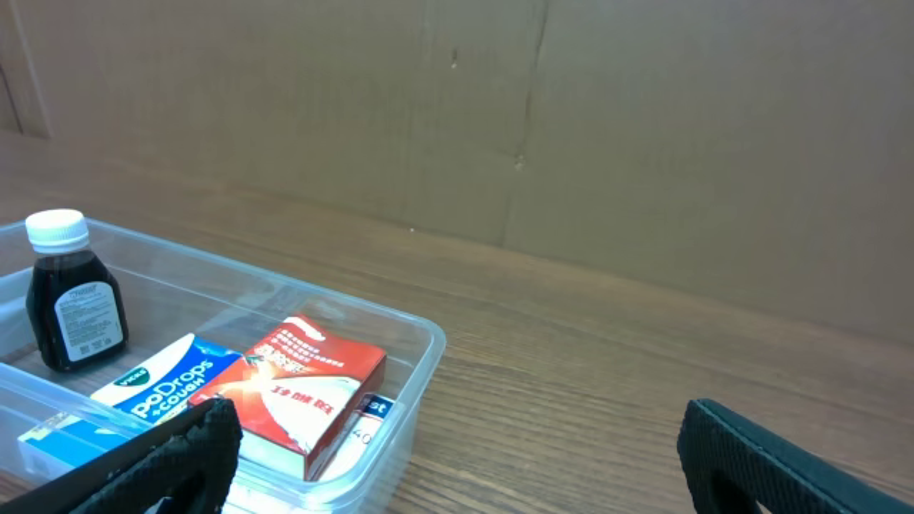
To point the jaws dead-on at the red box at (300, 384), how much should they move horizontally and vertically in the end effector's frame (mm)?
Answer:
84 mm to the left; 99 mm down
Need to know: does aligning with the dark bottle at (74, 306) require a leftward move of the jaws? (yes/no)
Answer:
yes
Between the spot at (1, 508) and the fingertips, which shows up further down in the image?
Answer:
the spot at (1, 508)
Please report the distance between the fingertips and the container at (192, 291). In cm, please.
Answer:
30.8 cm
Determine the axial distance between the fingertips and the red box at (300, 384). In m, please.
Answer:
0.128 m
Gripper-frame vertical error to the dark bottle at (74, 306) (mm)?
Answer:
92 mm down
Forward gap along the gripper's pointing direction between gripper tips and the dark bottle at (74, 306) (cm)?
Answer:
19.9 cm
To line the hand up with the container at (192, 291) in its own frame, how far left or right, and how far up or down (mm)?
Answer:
192 mm to the left; 93 mm down
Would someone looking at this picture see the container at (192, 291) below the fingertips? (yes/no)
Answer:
no
